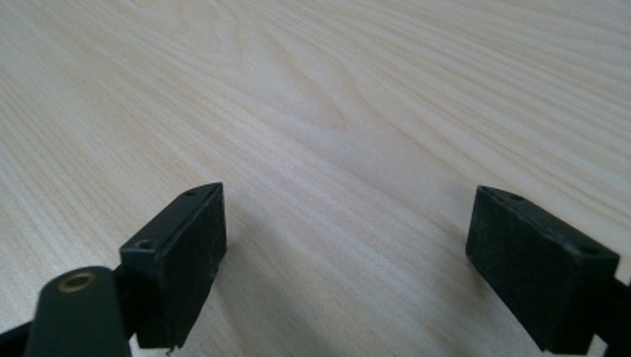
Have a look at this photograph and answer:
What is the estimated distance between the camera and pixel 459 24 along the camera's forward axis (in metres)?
0.16

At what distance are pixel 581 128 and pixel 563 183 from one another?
0.03m

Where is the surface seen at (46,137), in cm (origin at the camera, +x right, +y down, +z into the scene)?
(-10.5, -1.6, 12.6)

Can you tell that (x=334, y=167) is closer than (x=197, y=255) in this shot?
No

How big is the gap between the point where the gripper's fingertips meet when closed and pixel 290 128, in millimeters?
36

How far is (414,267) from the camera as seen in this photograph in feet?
0.34

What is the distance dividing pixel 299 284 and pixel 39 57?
15.9cm

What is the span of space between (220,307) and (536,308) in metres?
0.08

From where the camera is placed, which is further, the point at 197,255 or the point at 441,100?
the point at 441,100

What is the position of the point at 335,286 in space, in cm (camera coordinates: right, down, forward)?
(0.6, 3.3, 10.0)

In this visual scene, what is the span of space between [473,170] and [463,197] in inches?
0.49

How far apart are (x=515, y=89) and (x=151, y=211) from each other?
0.15 m

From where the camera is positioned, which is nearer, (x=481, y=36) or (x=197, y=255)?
(x=197, y=255)

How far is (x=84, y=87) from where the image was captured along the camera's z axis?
5.48 inches

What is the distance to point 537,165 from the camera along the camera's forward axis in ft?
0.40

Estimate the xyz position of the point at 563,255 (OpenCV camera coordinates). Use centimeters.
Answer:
(4.8, 1.5, 6.1)

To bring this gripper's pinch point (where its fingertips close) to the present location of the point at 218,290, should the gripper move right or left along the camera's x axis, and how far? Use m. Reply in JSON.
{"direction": "left", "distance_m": 0.039}

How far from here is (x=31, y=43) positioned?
15.3 cm

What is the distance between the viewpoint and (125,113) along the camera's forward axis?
132 mm

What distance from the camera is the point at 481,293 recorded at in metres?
0.10

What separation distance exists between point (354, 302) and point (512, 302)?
1.64 inches

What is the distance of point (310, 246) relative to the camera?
0.11 meters

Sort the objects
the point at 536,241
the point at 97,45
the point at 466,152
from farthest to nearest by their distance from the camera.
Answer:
1. the point at 97,45
2. the point at 466,152
3. the point at 536,241

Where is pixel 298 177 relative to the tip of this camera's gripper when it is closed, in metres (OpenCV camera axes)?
(-0.015, -0.007, 0.006)

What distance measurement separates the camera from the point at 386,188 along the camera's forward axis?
0.12 meters

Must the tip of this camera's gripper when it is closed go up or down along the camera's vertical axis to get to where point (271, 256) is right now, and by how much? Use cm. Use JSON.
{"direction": "down", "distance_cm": 1.9}

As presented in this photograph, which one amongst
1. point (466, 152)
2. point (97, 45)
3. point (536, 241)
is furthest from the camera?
point (97, 45)
